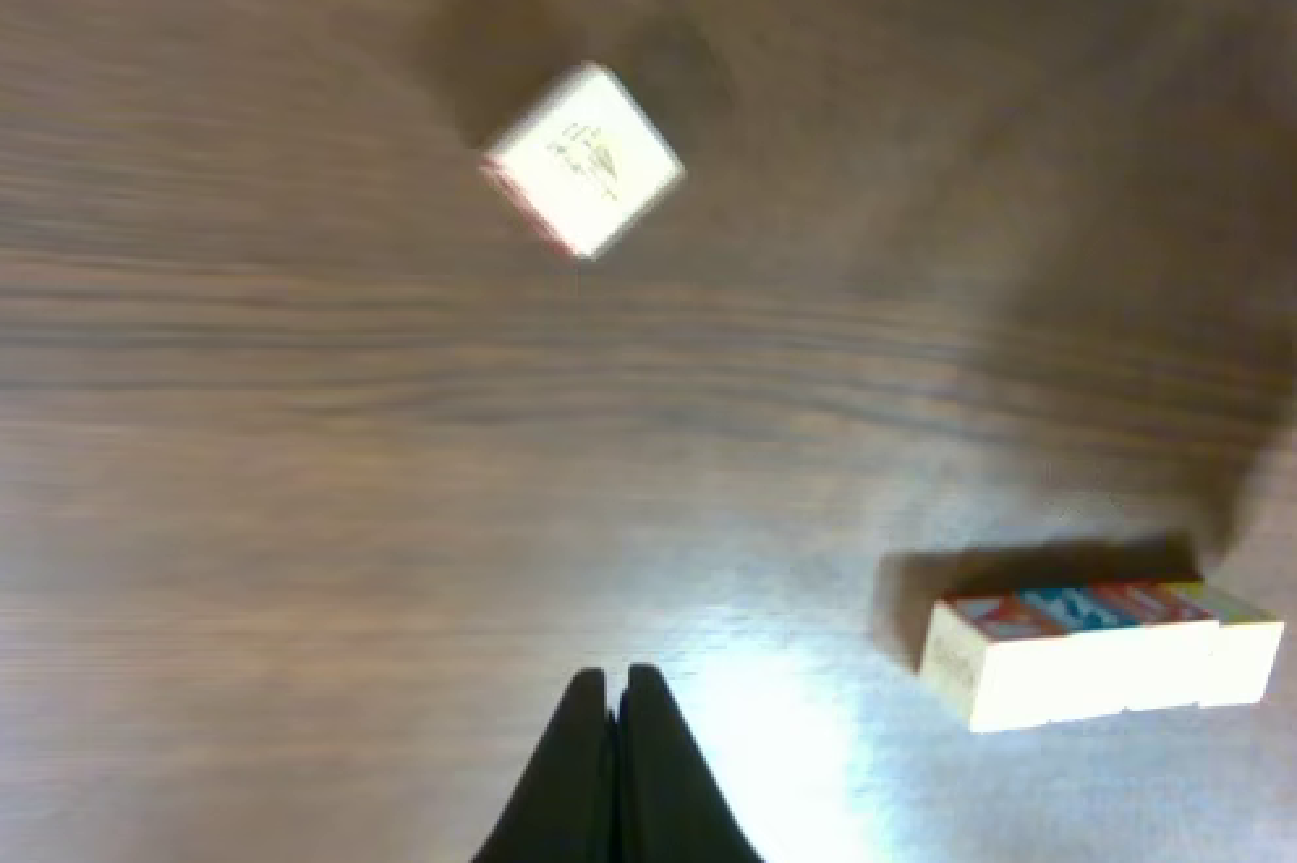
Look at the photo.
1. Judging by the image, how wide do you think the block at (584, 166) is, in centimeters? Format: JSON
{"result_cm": 3.4}
